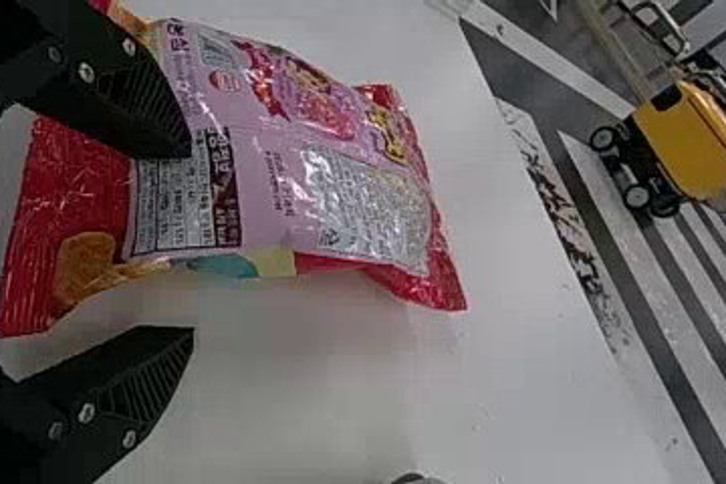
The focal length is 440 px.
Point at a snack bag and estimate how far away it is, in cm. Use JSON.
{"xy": [295, 196], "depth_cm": 18.5}
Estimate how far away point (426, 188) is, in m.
0.277
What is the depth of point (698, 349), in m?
2.596
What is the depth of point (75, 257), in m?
0.154
